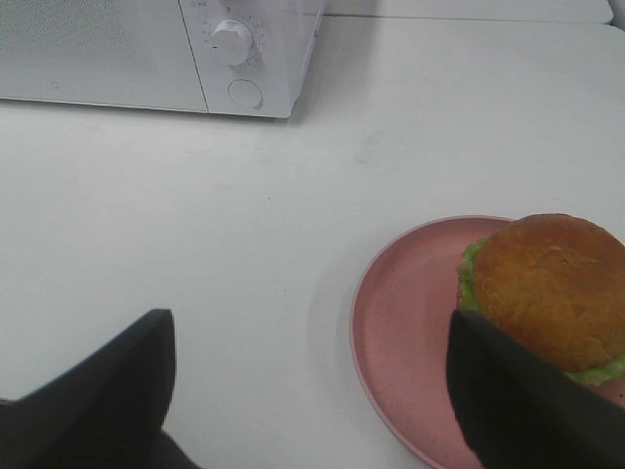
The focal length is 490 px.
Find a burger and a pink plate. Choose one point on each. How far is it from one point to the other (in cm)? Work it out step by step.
Burger: pixel (547, 294), depth ≈ 26.4 cm
Pink plate: pixel (411, 322), depth ≈ 37.4 cm
Gap across the image ≈ 6.4 cm
Depth gap = 37.4 - 26.4 = 11.0 cm
Distance = sqrt(gap across the image^2 + depth gap^2) = sqrt(6.4^2 + 11.0^2) = 12.7 cm
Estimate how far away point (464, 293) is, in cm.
30.1
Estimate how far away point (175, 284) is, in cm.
41.6
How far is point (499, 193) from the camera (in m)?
0.461
